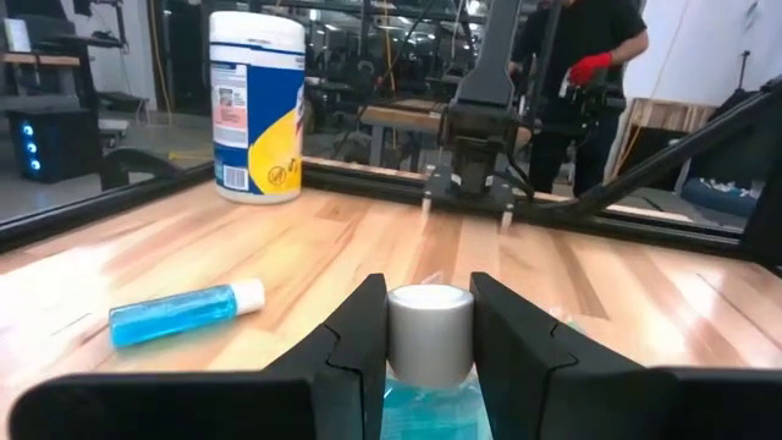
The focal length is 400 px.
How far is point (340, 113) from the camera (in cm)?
458.0
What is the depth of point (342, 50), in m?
4.322
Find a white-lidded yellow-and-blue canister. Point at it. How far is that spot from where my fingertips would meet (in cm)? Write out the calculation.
Where the fingertips would meet: pixel (430, 293), depth ~ 11.0 cm
White-lidded yellow-and-blue canister: pixel (255, 104), depth ~ 44.1 cm
Ahead = object depth - fingertip depth = 44.1 - 11.0 = 33.1 cm
Right of the fingertips ~ -16.4 cm
Down from the fingertips ~ -15.2 cm
Straight-line distance = sqrt(ahead**2 + right**2 + down**2) = sqrt(33.1**2 + (-16.4)**2 + (-15.2)**2) = 39.9 cm
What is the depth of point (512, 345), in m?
0.072
